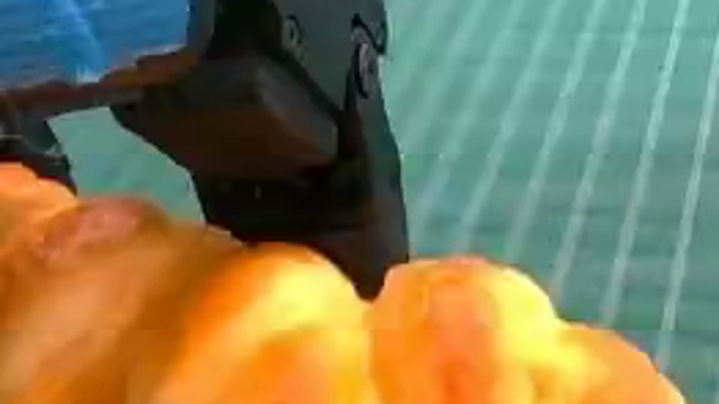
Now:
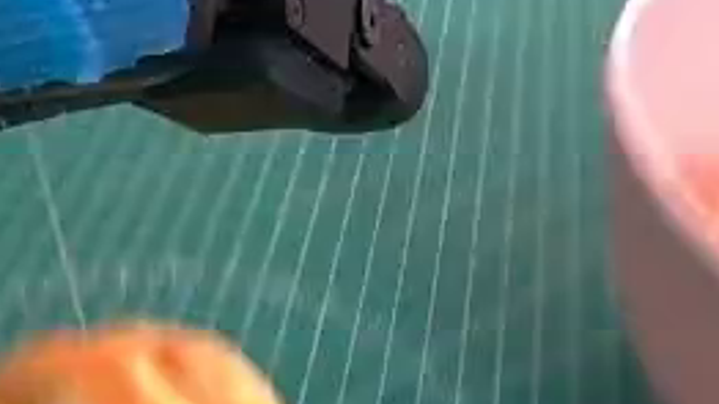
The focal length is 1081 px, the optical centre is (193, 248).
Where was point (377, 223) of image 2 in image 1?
out of view
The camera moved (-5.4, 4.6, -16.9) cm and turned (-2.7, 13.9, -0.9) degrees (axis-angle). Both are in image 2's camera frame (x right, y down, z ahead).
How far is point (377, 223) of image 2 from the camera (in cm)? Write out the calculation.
Same point in image 1: out of view, so can't triangulate
Estimated depth ≈ 32.4 cm
